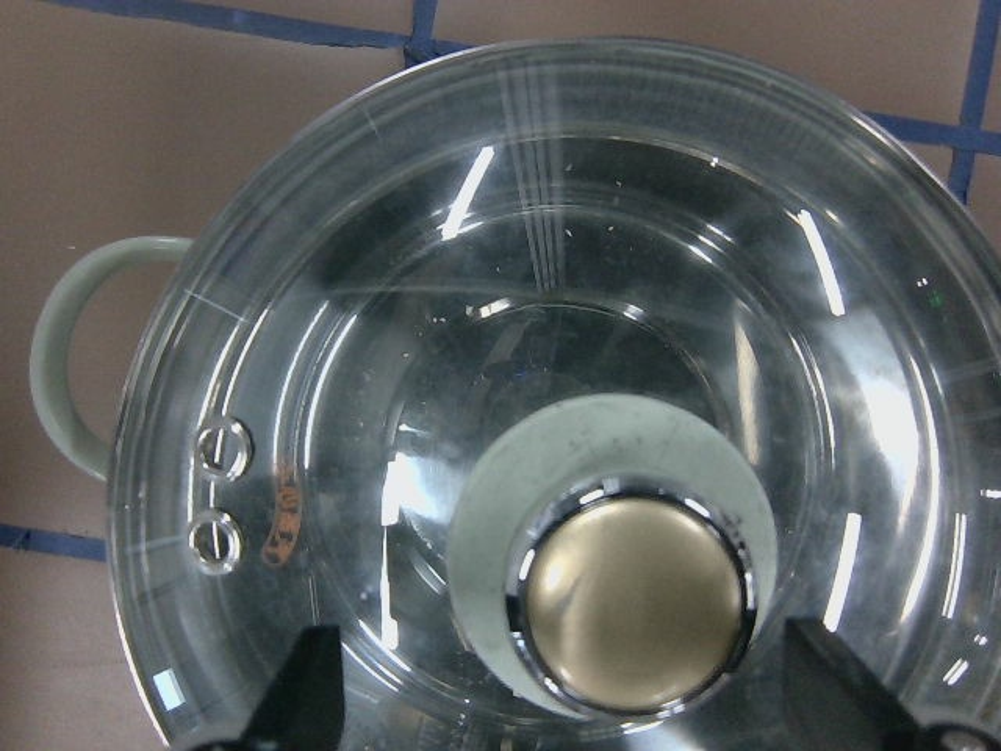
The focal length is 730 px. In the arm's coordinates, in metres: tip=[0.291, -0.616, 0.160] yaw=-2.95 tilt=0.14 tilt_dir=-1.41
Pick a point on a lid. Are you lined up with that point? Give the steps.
Lid: at (659, 235)
Spot straight below the gripper: (557, 637)
Gap right in the picture ≈ 0.043 m
Gap up in the picture ≈ 0.106 m
Picture right, in the arm's axes = (cos(yaw), sin(yaw)) = (cos(-2.95), sin(-2.95)) = (-0.982, -0.190)
Picture up, in the arm's axes = (-sin(yaw), cos(yaw)) = (0.190, -0.982)
Move = gap right * picture right + gap up * picture up = 0.043 * (-0.982, -0.190) + 0.106 * (0.190, -0.982) = (-0.022, -0.112) m
New position = tip + move = (0.291, -0.616) + (-0.022, -0.112) = (0.269, -0.728) m
Length of the move = sqrt((-0.022)^2 + (-0.112)^2) = 0.114 m
Lined up (within 0.02 m)? 0.114 >= 0.02, so no
